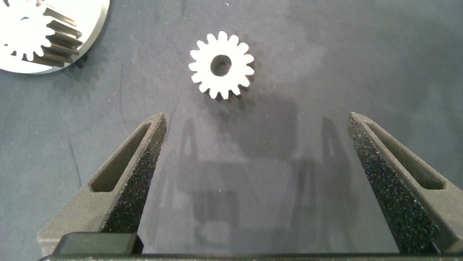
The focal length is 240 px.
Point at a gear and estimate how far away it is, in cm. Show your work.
Position in the image: (221, 67)
Edge pixels: (221, 31), (221, 96)
Span in pixels = 96 - 31 = 65 px
Actual span ~ 4.0 cm
Depth = focal length * actual span / span in pixels = 240 * 4.0 / 65 = 14.8 cm
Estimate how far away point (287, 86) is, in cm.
17.2
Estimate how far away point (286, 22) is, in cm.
16.8
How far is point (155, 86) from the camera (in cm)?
18.2
